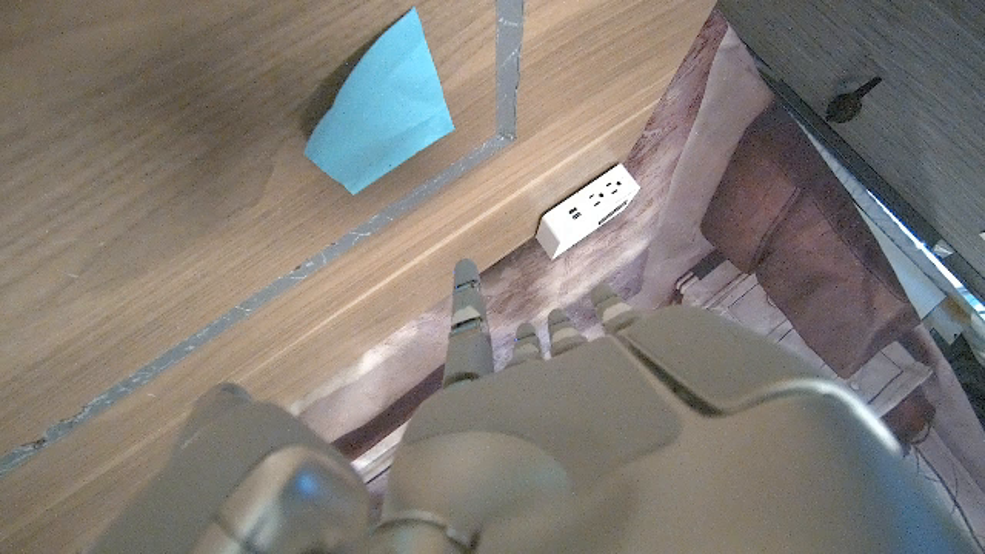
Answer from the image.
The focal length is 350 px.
<question>The light blue sticky note near 379,119 is where the white power strip near 590,208 has to end up. Which way does it move, left or right?
1) right
2) left</question>
<answer>2</answer>
<question>Which way does the white power strip near 590,208 need to move relative to the camera to reach the light blue sticky note near 379,119, farther or closer?
1) farther
2) closer</question>
<answer>2</answer>
<question>With the gripper camera view in mind, would the white power strip near 590,208 be narrower than 1 inch?
1) No
2) Yes</question>
<answer>1</answer>
